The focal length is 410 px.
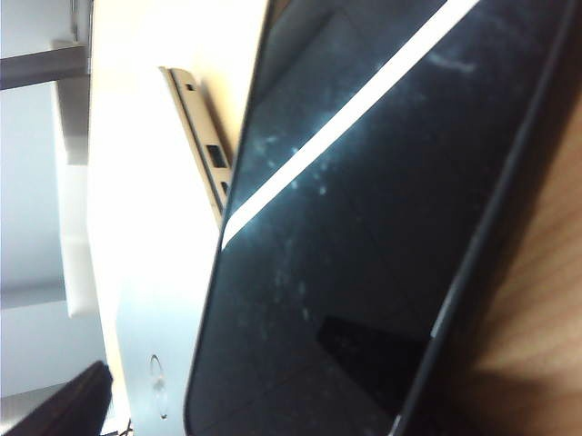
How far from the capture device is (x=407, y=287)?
7.5cm

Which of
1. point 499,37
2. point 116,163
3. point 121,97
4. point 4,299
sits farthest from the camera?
point 4,299

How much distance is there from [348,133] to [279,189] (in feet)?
0.08

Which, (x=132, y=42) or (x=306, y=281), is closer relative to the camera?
(x=306, y=281)

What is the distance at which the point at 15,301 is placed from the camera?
138.4 centimetres

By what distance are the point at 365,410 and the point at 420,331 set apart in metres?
0.02

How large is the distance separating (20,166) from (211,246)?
1.22m

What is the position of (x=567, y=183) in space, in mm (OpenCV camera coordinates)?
(42, -5, 64)

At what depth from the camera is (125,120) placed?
356 millimetres

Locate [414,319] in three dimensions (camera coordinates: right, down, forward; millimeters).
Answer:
(21, 18, 74)

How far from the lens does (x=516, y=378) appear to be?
0.07m

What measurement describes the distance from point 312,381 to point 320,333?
12 millimetres

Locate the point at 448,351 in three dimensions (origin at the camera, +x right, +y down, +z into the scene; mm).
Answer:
(32, 28, 86)

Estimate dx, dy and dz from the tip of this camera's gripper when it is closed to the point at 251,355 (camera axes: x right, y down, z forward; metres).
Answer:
(-0.003, 0.000, 0.014)

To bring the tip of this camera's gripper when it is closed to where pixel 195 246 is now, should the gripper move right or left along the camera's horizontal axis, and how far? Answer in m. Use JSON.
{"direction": "left", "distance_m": 0.031}

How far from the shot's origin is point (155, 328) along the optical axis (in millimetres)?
228

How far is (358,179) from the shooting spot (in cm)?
8.3

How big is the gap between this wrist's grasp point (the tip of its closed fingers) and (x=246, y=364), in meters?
0.02

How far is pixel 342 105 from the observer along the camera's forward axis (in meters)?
0.09

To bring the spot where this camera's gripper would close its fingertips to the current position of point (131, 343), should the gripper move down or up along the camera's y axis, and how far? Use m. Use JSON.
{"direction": "down", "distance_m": 0.051}

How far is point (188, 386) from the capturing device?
0.14 metres

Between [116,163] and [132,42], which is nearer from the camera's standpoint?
[132,42]

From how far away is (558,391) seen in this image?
68 millimetres

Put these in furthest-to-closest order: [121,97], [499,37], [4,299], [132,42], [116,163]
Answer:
[4,299], [116,163], [121,97], [132,42], [499,37]

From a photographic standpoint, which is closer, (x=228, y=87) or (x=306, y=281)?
(x=306, y=281)

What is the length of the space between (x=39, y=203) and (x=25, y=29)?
0.55m

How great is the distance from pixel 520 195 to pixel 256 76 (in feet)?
0.22
